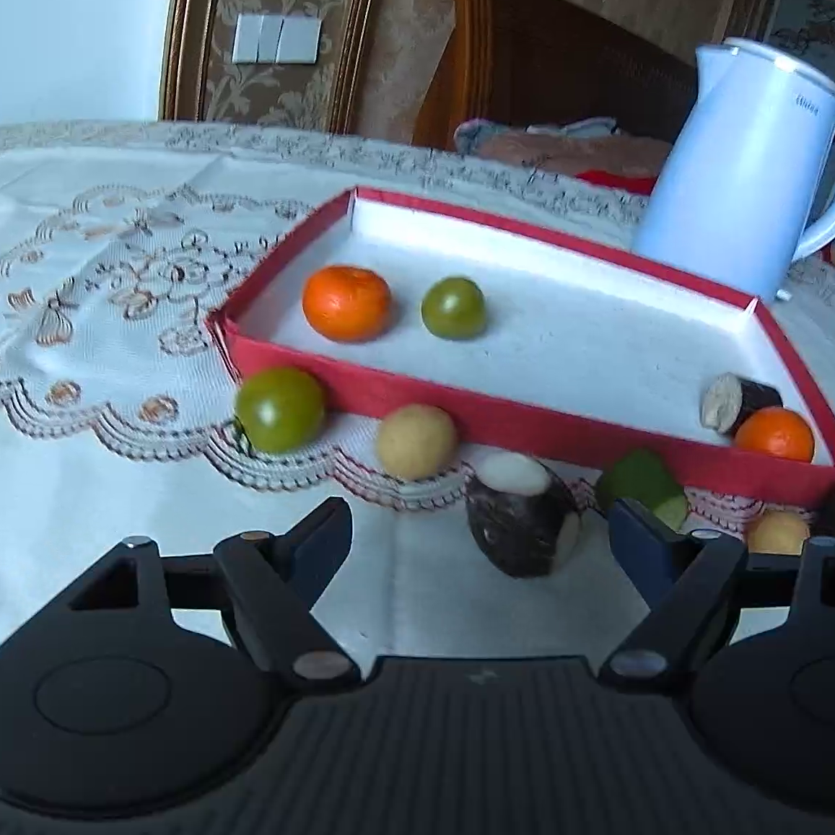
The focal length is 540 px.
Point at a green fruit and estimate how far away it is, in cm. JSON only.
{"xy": [453, 308], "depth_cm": 26.9}
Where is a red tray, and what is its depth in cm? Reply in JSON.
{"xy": [559, 431], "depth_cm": 21.5}
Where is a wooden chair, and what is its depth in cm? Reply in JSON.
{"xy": [545, 63], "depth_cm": 125.2}
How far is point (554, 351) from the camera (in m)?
0.301
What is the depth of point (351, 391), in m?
0.211
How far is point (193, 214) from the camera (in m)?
0.343
